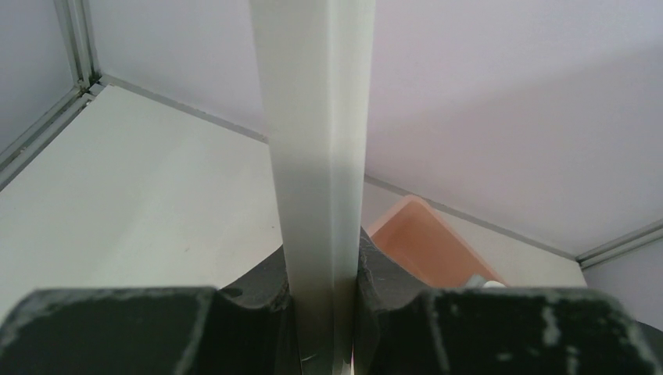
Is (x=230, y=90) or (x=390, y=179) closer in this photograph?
(x=230, y=90)

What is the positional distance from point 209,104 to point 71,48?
226 millimetres

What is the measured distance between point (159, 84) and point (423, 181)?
0.550 m

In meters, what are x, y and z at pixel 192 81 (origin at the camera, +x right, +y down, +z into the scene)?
(-0.252, -0.192, 0.599)

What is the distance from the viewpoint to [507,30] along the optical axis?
1.534 ft

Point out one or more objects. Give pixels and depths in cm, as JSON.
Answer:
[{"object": "lid", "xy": [313, 117], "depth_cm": 5.5}]

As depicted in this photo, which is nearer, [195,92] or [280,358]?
[280,358]

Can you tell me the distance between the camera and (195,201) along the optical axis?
0.529 m

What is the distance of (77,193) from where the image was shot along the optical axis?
1.530ft

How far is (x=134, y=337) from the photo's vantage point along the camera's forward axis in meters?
0.031

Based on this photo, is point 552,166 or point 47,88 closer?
point 47,88

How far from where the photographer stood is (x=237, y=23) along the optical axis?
0.509 m

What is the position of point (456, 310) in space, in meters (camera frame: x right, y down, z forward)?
(0.012, 0.012, 0.032)

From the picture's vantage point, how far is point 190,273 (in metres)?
0.465

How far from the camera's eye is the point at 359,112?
0.197ft

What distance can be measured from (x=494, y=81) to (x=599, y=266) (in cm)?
63.3

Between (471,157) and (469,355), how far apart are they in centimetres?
67.5

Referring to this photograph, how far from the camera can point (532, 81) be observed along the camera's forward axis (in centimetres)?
51.9
